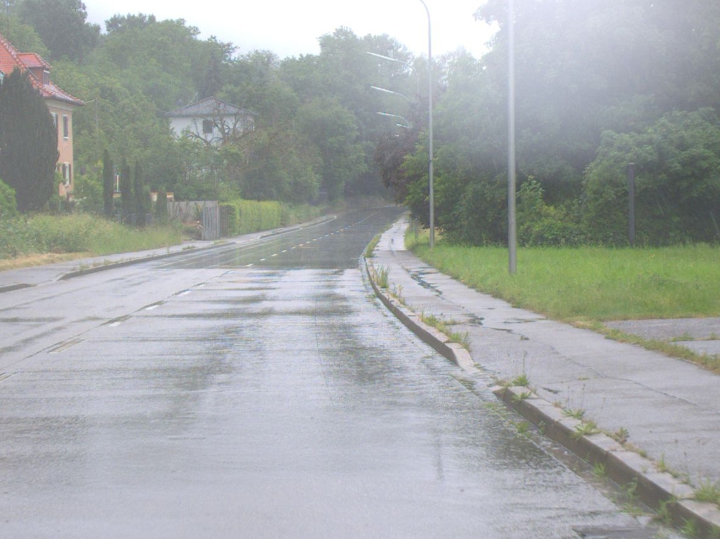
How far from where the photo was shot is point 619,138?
252ft

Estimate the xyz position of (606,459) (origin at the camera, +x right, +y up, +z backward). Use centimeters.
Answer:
(151, -116, -1309)

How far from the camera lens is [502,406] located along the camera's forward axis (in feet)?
55.7

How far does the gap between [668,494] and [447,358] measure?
39.0 ft

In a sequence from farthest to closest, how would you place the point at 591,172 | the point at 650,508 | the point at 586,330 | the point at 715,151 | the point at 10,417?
the point at 591,172
the point at 715,151
the point at 586,330
the point at 10,417
the point at 650,508

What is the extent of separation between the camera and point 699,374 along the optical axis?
61.5 ft

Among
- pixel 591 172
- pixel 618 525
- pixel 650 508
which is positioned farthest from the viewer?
pixel 591 172

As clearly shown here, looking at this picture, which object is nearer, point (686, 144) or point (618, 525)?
point (618, 525)

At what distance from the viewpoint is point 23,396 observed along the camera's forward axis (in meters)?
17.9

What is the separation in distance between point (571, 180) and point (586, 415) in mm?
59166

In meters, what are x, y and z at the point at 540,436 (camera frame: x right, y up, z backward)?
(1.27, -1.17, -15.01)

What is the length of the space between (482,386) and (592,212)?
4727 cm

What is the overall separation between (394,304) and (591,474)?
24.0 m

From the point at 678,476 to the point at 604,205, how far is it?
2129 inches

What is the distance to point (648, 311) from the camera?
27.3 metres

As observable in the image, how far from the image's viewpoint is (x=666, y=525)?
35.5 feet

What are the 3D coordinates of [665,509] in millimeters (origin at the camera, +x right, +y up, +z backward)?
(1564, -1224, -11004)

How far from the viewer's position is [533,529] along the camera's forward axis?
10.5 m

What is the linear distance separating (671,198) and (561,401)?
48666mm

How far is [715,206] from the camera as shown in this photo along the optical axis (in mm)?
64684

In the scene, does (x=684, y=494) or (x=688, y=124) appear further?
(x=688, y=124)

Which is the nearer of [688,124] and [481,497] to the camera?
[481,497]

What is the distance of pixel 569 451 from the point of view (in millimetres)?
14399
